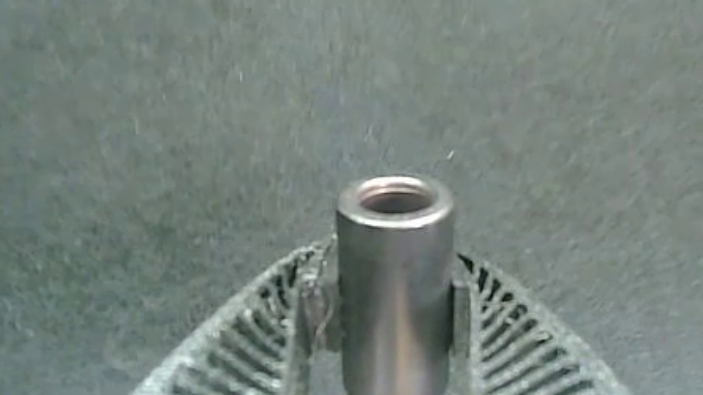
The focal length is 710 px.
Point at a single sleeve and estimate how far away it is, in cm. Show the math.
Pixel: (395, 332)
Edges: (338, 293), (452, 297)
Size in the image = sqrt((452 - 338)**2 + (297 - 293)**2) = 114 px
Physical size ~ 1.9 cm
Depth = focal length * physical size / size in the image = 710 * 1.9 / 114 = 11.8 cm
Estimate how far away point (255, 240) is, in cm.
18.2
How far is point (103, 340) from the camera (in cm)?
16.8
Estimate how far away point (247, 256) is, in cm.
18.1
